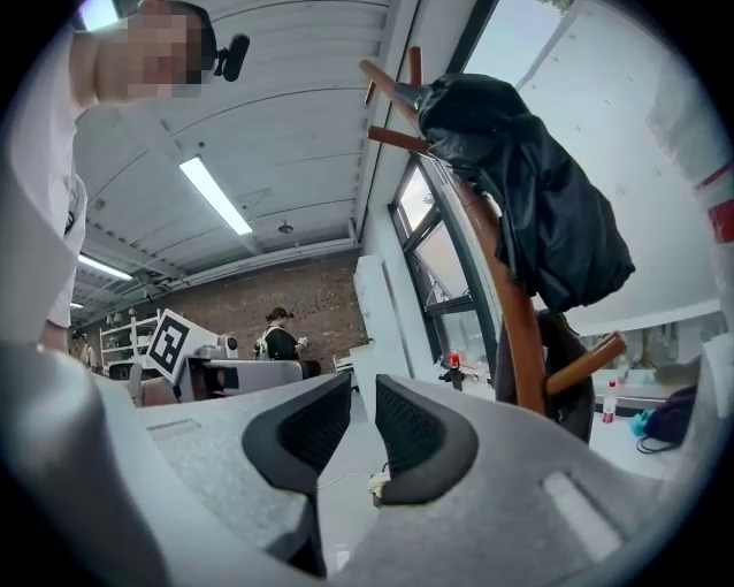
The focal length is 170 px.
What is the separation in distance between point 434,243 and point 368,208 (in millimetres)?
1171

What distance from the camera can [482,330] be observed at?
1.13 metres

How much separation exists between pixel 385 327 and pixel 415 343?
400 mm

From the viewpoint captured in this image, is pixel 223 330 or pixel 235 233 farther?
pixel 223 330

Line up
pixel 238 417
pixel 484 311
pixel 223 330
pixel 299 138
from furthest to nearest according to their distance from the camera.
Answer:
1. pixel 223 330
2. pixel 299 138
3. pixel 484 311
4. pixel 238 417

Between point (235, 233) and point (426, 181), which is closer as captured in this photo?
point (426, 181)

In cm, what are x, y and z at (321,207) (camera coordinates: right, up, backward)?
(-67.4, 128.2, -238.5)

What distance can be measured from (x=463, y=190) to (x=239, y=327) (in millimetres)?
3621

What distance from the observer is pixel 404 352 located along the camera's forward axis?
1.94m

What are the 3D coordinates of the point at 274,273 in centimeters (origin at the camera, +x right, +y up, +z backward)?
(-172.1, 37.6, -298.0)

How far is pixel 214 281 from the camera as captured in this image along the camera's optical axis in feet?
9.14

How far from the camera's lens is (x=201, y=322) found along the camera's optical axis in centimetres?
262.2

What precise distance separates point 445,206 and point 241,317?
3.51 m

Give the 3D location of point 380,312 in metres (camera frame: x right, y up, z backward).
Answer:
(0.151, -0.217, -1.968)

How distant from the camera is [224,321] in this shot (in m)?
2.70

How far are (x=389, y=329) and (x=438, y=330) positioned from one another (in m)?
0.59

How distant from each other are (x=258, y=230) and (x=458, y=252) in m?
2.82

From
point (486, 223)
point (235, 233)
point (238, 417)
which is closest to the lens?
point (238, 417)

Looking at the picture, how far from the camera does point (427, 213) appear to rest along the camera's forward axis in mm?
1515

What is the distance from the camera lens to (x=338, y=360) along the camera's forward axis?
2.67 meters

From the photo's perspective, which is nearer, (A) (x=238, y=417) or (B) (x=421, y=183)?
(A) (x=238, y=417)

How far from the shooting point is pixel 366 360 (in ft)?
6.13

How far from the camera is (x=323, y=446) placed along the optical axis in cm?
7.8
